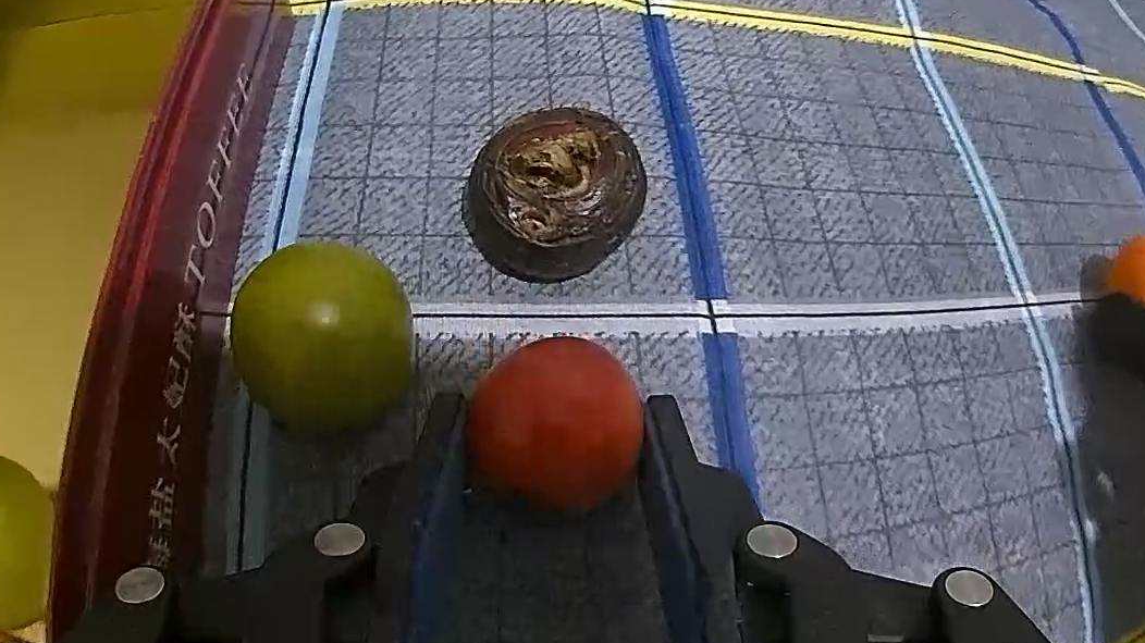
<question>left or right: which way does the red tomato at pixel (x=554, y=422) go to reach the red tin at pixel (x=156, y=372)?</question>
<answer>left</answer>
<question>Looking at this image, is the green tomato at pixel (x=321, y=334) placed to the right or the left of the red tomato at pixel (x=554, y=422)?</question>
<answer>left</answer>
<question>Which direction, right or left, would a robot push the red tomato at pixel (x=554, y=422) to get it to the gold-lined tin at pixel (x=3, y=110)?</question>
<answer>left</answer>
